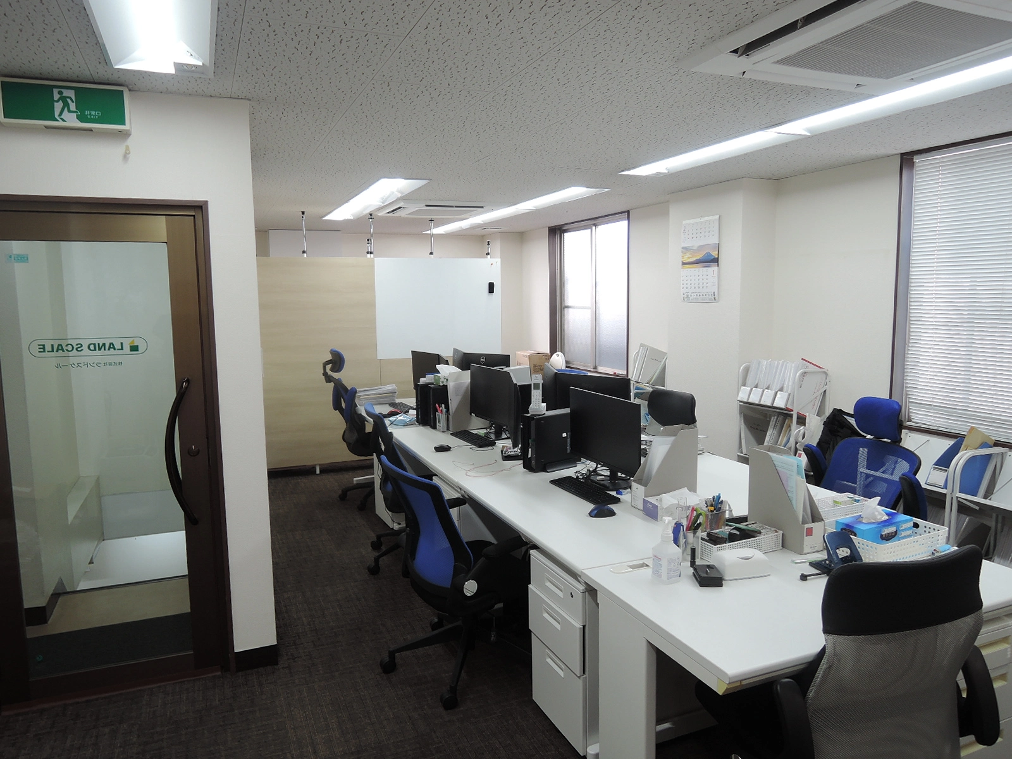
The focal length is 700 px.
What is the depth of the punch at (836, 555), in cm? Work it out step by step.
Edge pixels: (799, 576), (858, 551)
Real span: about 20.2 cm
Span in pixels = sqrt((858 - 799)^2 + (576 - 551)^2) = 64 px
Distance = focal length * real span / span in pixels = 700 * 20.2 / 64 = 220.9 cm
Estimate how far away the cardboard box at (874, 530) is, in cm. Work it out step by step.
Edge pixels: (835, 529), (913, 519)
Real span: about 26.5 cm
Span in pixels = sqrt((913 - 835)^2 + (529 - 519)^2) = 79 px
Distance = focal length * real span / span in pixels = 700 * 26.5 / 79 = 234.8 cm
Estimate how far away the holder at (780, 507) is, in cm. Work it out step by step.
Edge pixels: (784, 456), (784, 547)
Real span: about 31.8 cm
Span in pixels = 547 - 456 = 91 px
Distance = focal length * real span / span in pixels = 700 * 31.8 / 91 = 244.6 cm
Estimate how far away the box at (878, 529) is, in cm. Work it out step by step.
Edge pixels: (835, 529), (912, 518)
Real span: about 26.4 cm
Span in pixels = sqrt((912 - 835)^2 + (529 - 518)^2) = 78 px
Distance = focal length * real span / span in pixels = 700 * 26.4 / 78 = 236.9 cm
